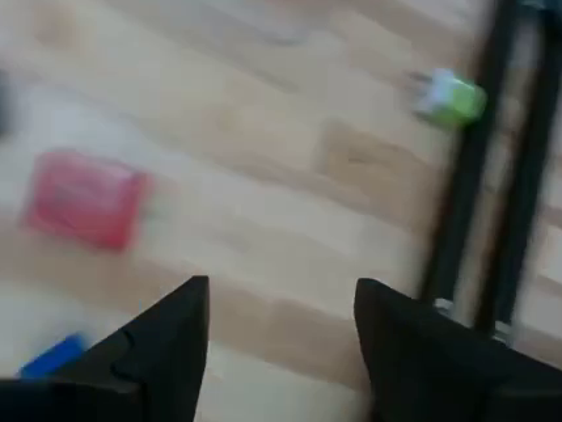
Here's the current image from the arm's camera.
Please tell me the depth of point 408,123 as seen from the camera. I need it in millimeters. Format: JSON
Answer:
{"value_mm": 334}
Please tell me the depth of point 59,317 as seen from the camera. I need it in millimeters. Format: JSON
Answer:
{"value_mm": 236}
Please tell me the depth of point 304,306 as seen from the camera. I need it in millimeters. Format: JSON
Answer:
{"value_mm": 289}
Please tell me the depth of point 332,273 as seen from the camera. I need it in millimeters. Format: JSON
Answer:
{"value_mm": 299}
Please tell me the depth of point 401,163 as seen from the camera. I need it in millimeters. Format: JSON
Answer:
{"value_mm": 328}
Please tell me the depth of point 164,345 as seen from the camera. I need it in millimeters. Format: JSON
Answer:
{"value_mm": 67}
